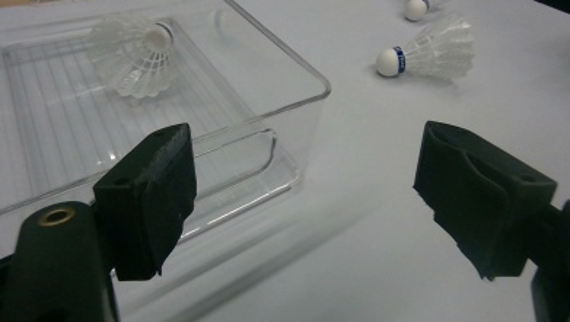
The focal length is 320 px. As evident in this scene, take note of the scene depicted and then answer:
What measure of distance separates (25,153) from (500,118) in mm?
379

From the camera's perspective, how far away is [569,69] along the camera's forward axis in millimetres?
364

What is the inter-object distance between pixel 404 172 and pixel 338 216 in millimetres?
67

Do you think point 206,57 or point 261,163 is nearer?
point 261,163

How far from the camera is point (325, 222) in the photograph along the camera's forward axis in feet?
0.645

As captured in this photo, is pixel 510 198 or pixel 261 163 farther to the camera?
pixel 261 163

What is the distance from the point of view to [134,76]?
0.864ft

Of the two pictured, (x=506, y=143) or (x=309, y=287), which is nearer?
(x=309, y=287)

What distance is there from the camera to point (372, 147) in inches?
9.60

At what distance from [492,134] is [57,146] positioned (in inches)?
13.30

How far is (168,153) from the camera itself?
86 millimetres

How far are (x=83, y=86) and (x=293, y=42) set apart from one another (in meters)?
0.204

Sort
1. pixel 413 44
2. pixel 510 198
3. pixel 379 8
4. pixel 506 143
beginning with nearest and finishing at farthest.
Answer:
1. pixel 510 198
2. pixel 506 143
3. pixel 413 44
4. pixel 379 8

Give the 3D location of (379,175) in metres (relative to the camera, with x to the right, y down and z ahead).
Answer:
(0.068, 0.010, 0.226)

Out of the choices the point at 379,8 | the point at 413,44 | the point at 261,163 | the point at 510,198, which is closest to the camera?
the point at 510,198

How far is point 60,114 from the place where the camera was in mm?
231

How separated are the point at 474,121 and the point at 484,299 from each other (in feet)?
0.538

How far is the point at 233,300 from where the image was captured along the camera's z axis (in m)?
0.161

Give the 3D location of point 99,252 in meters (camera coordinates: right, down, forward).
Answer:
(-0.035, 0.018, 0.060)

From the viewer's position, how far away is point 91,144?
21.5 centimetres

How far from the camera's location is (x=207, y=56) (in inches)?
11.91

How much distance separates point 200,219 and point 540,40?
48.9cm

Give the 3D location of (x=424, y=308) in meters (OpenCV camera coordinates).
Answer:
(0.074, 0.078, 0.168)
